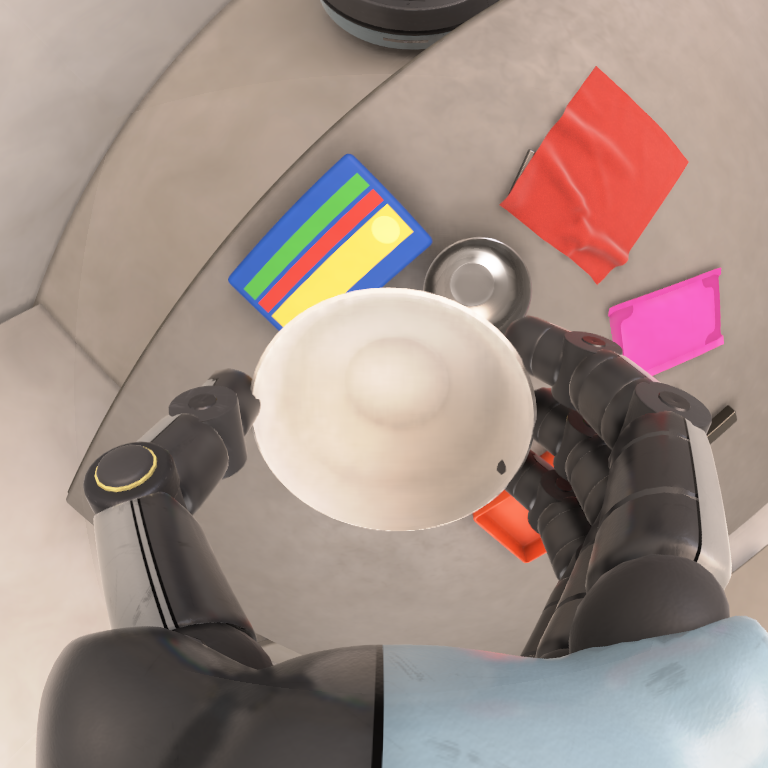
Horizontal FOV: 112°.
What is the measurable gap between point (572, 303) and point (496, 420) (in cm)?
47.6

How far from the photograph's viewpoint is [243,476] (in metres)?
0.737

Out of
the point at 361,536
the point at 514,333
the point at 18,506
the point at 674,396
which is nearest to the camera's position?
the point at 674,396

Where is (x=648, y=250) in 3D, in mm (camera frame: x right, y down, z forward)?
(425, -214, 509)

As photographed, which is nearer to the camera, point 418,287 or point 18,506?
point 418,287

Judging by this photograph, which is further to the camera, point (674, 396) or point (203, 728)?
point (674, 396)

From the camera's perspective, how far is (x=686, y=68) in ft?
1.160

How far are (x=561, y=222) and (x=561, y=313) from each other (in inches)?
5.61

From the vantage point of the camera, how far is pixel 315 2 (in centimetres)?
90.6

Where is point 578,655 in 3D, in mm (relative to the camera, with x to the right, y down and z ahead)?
(23, 32, 35)

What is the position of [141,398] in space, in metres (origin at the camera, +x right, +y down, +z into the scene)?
(-0.468, 0.028, 0.662)

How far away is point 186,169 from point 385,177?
1.152 meters

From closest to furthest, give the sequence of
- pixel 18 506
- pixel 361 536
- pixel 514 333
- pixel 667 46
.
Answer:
pixel 514 333, pixel 667 46, pixel 361 536, pixel 18 506

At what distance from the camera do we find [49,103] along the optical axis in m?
0.659

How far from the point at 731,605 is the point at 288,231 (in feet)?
4.838

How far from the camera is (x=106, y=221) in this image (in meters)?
1.273

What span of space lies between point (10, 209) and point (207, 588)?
164.1 cm

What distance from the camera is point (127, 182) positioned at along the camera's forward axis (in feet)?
3.950

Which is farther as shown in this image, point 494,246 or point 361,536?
point 361,536

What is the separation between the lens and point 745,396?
0.623 m

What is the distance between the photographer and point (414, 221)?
463 mm

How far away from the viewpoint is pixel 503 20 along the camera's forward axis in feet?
1.200

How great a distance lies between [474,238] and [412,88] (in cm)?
23.0
